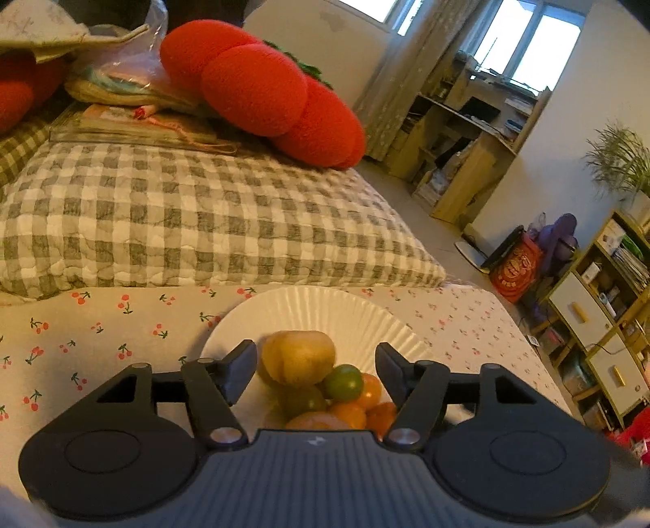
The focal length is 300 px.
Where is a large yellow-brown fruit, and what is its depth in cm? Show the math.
Location: (296, 358)
Opposite edges: (298, 330), (298, 387)
Span in the image = 387 − 330 = 57 px
Actual span ≈ 3.8 cm
Depth = focal length × actual span / span in the image = 300 × 3.8 / 57 = 20.0 cm
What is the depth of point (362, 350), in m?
0.26
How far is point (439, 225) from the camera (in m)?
1.86
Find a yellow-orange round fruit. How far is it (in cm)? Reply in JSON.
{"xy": [350, 413], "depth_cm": 19.7}
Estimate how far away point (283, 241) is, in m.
0.30
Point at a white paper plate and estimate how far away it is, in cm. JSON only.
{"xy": [355, 323], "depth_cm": 26.9}
